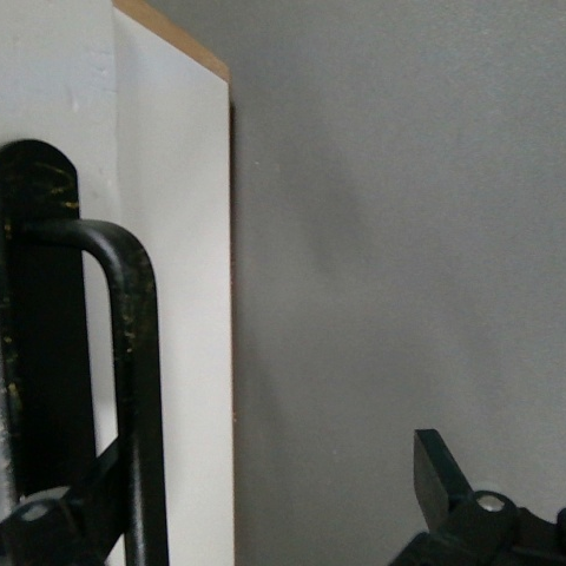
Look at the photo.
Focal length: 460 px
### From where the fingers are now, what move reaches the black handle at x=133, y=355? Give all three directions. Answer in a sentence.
It's 33 millimetres left, 50 millimetres up and 49 millimetres back.

